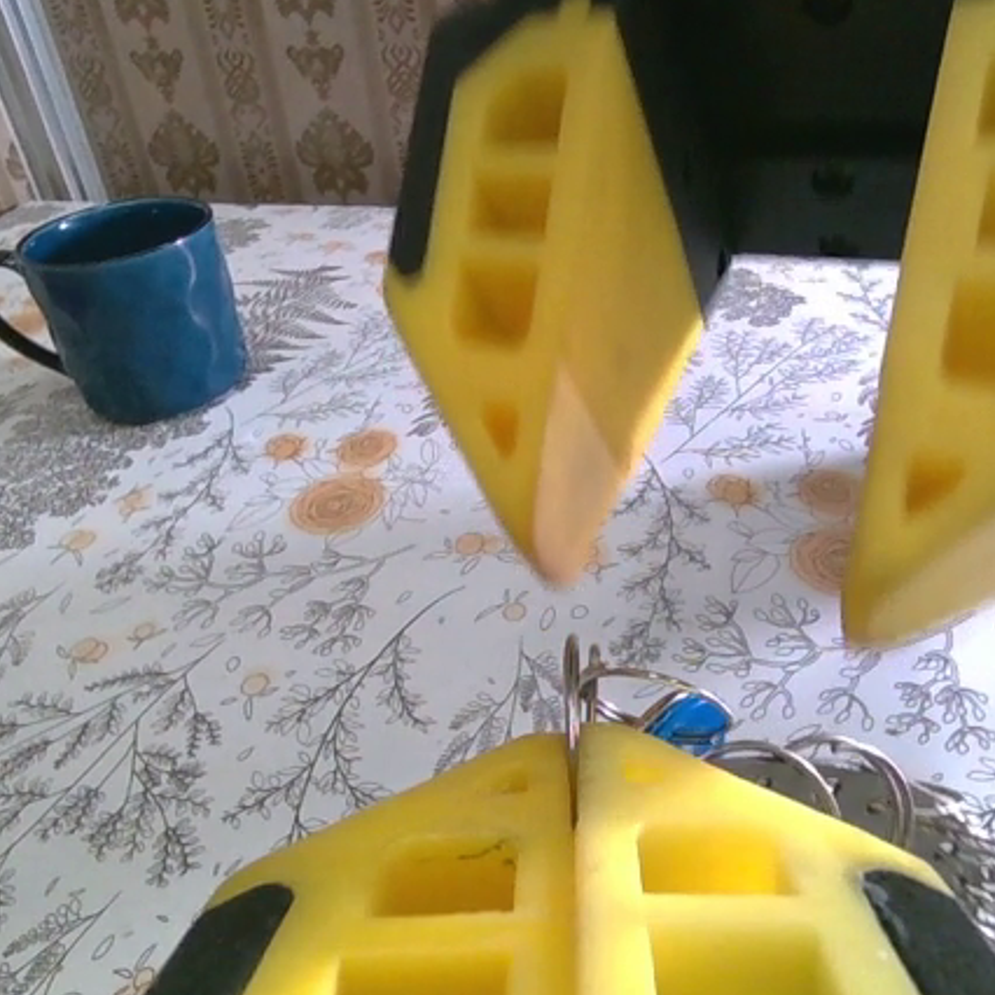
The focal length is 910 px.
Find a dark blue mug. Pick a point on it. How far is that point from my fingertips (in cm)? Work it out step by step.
Where the fingertips would meet: at (576, 775), depth ≈ 9.4 cm
Dark blue mug: at (127, 276), depth ≈ 39.4 cm
Forward = object depth - fingertip depth = 39.4 - 9.4 = 30.0 cm
Right of the fingertips ≈ -19.0 cm
Down from the fingertips ≈ -10.7 cm
Distance = √(forward² + right² + down²) = √(30.0² + (-19.0)² + (-10.7)²) = 37.1 cm
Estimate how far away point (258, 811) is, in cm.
25.9
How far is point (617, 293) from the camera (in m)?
0.113
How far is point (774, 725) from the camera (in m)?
0.273
